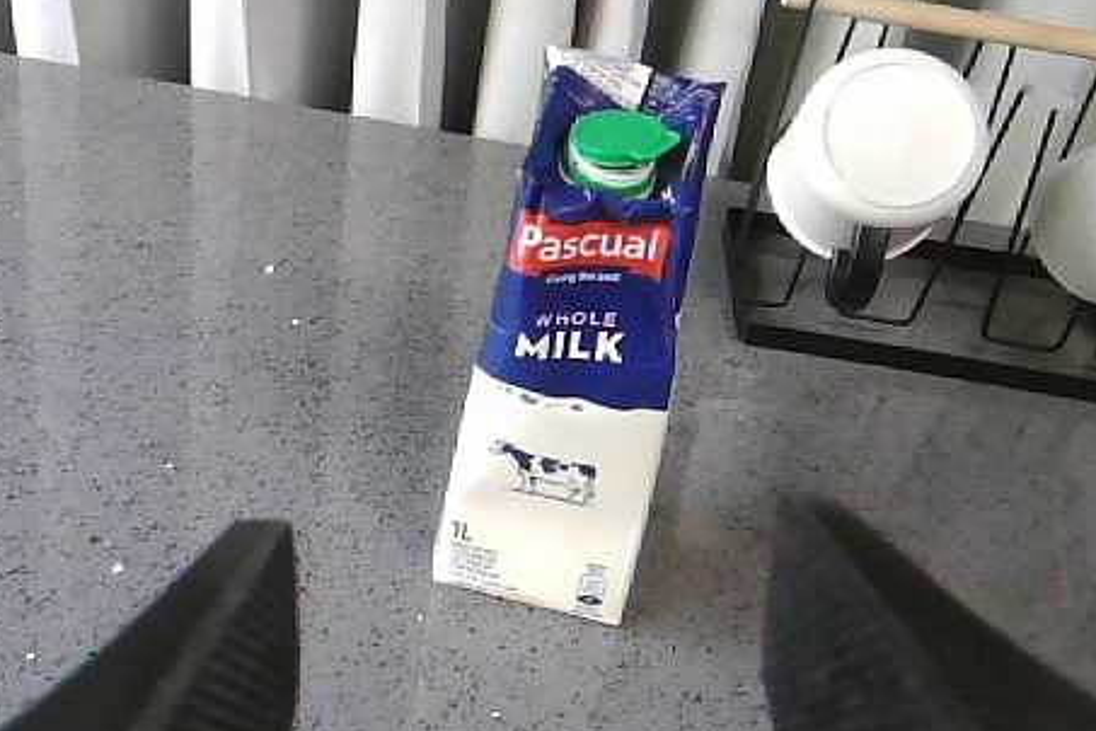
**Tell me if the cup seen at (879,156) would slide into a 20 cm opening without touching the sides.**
Yes.

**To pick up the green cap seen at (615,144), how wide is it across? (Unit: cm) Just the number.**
2.9

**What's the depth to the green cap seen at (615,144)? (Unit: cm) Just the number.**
37.2

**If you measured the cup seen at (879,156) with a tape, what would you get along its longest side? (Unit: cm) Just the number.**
11.6

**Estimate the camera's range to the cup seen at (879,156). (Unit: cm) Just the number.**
55.4

